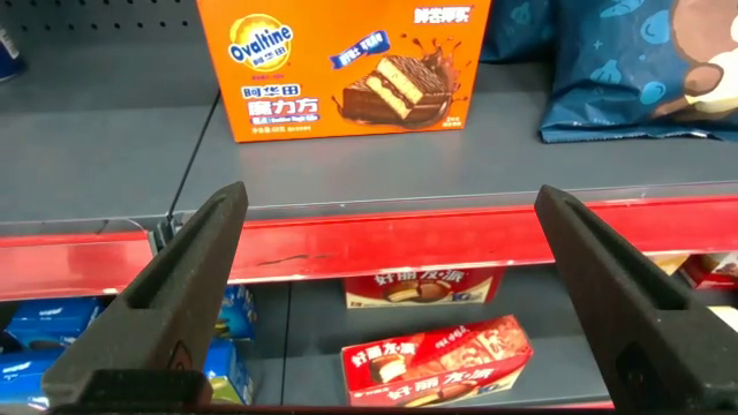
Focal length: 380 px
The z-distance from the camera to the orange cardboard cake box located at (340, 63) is 26.0 cm.
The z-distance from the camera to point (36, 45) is 42.1 cm.
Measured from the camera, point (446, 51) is 26.7 cm away.
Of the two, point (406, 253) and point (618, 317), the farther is point (406, 253).
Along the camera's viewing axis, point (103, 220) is 22.9 cm out.
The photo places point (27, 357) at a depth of 45.9 cm.
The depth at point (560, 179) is 25.5 cm.
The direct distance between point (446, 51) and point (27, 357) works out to 58.3 cm.
